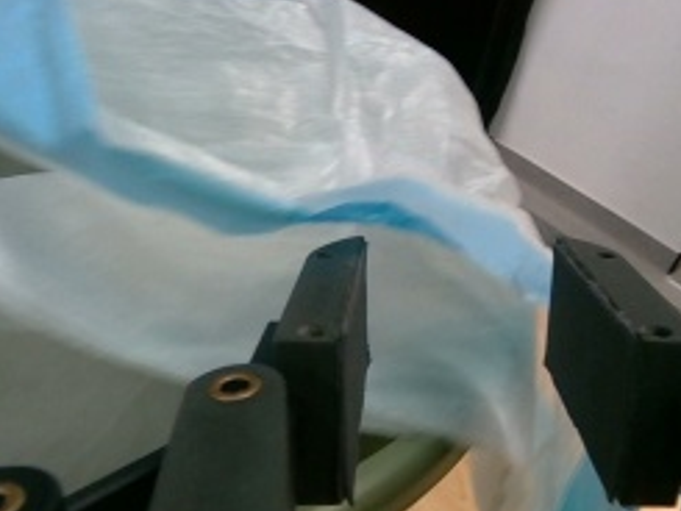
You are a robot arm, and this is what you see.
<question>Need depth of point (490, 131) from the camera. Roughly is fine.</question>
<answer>Approx. 1.95 meters</answer>
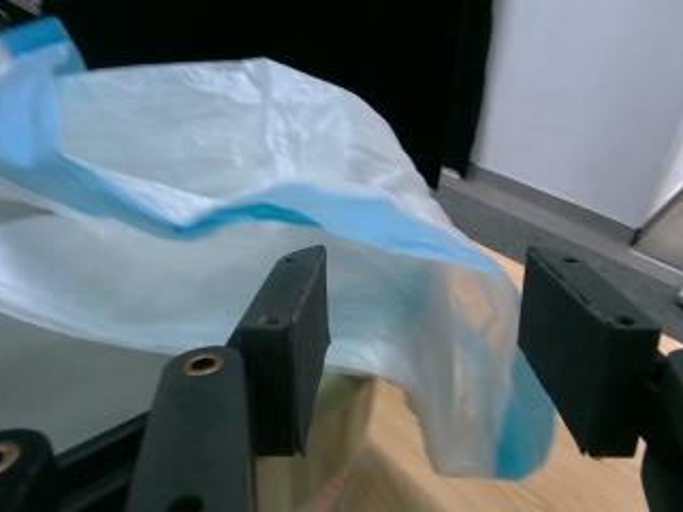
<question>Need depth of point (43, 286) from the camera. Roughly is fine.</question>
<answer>Approx. 0.10 meters</answer>
